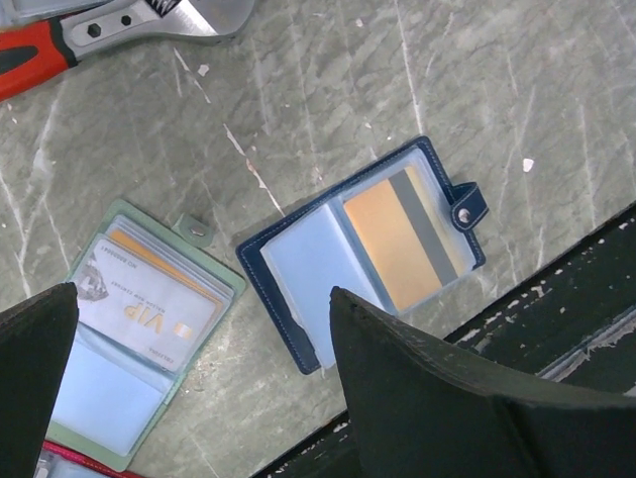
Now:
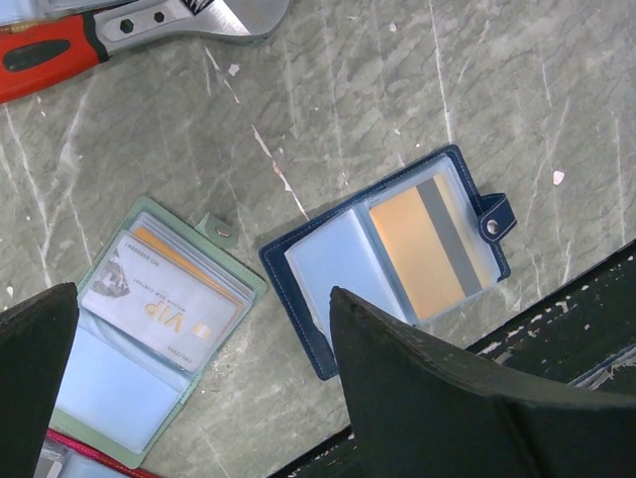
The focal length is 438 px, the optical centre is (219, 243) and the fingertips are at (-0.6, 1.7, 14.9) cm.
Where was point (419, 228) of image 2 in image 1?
[393, 220]
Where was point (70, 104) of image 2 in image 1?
[41, 110]
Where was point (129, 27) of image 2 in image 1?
[97, 31]
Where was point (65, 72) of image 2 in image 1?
[34, 78]
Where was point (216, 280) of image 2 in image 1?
[194, 279]
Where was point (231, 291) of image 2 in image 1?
[210, 290]
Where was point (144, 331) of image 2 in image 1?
[125, 334]
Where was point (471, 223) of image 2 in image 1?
[445, 213]
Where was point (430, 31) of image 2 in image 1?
[396, 25]
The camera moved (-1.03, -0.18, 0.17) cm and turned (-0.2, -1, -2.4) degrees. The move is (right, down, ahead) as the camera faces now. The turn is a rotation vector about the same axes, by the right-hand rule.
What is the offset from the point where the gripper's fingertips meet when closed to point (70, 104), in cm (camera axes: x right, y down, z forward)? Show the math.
Same point in image 1: (41, 110)
Lens distortion: small
With the camera's turn undone = (41, 110) rotated by (0.2, 1, 2.4) degrees = (55, 102)
Shift in x = 55 − 70 = -15 px
Pixels from centre = 55 − 219 = -164 px
Depth = (focal length × move right − pixels from centre × move ahead) ÷ shift = (438 × (-1.03) − (-164) × 0.17) ÷ (-15) = (-451.14 − (-27.88)) ÷ (-15) = -423.26 ÷ (-15) = 28.2 cm
Right of the camera = (x − centre x) × depth ÷ focal length = (70 − 219) × 28.2 ÷ 438 = -9.6 cm
Down from the camera = (y − centre y) × depth ÷ focal length = (104 − 243) × 28.2 ÷ 438 = -8.9 cm
From the fingertips = (right, down, depth) − fingertips = (-9.6, -8.9, 28.2) − (-0.6, 1.7, 14.9) = (-9.0, -10.6, 13.3) cm
If I closed now, would that point be between the fingertips? no
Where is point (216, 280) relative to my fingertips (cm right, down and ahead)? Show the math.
Same point in image 1: (194, 279)
Lens distortion: small
With the camera's turn undone = (194, 279) rotated by (0.2, 1, 2.4) degrees = (200, 277)
Shift in x = 200 − 216 = -16 px
Pixels from centre = 200 − 219 = -19 px
Depth = (focal length × move right − pixels from centre × move ahead) ÷ shift = (438 × (-1.03) − (-19) × 0.17) ÷ (-16) = (-451.14 − (-3.23)) ÷ (-16) = -447.91 ÷ (-16) = 28.0 cm
Right of the camera = (x − centre x) × depth ÷ focal length = (216 − 219) × 28.0 ÷ 438 = -0.2 cm
Down from the camera = (y − centre y) × depth ÷ focal length = (280 − 243) × 28.0 ÷ 438 = 2.4 cm
From the fingertips = (right, down, depth) − fingertips = (-0.2, 2.4, 28.0) − (-0.6, 1.7, 14.9) = (0.4, 0.7, 13.1) cm
If I closed now, would that point be between the fingertips? no
